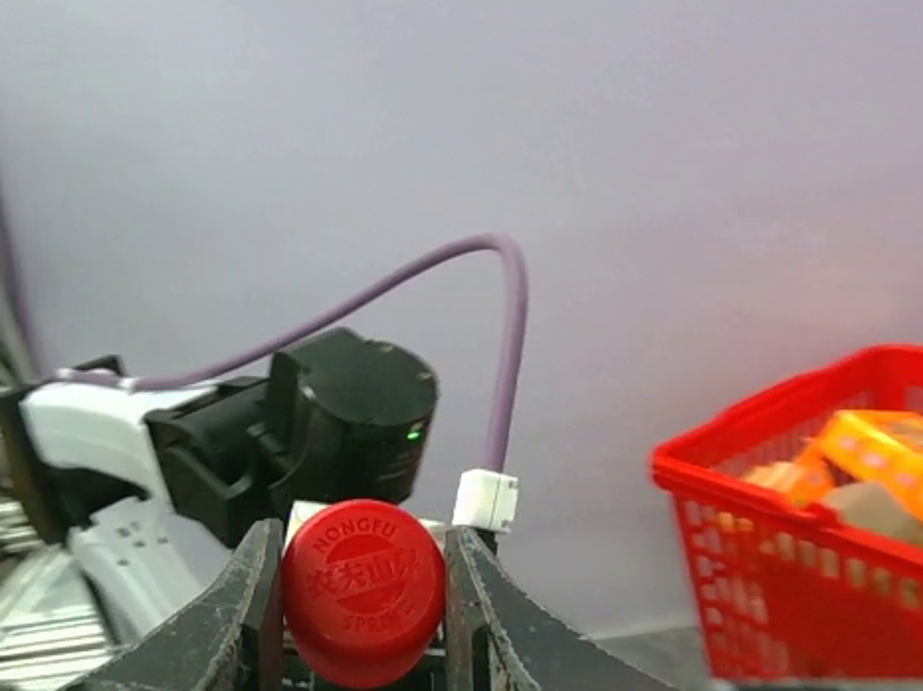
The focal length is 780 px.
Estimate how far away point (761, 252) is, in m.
0.702
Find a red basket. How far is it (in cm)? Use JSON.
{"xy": [803, 596], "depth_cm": 52.9}
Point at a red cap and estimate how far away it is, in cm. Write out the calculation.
Pixel: (363, 569)
Opposite edges: (363, 501), (363, 688)
Apparent size = 688 − 501 = 187 px
True size ≈ 3.3 cm
Distance from the camera = focal length × true size ÷ apparent size = 780 × 3.3 ÷ 187 = 13.8 cm
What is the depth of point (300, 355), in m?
0.308
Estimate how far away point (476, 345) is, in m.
0.754
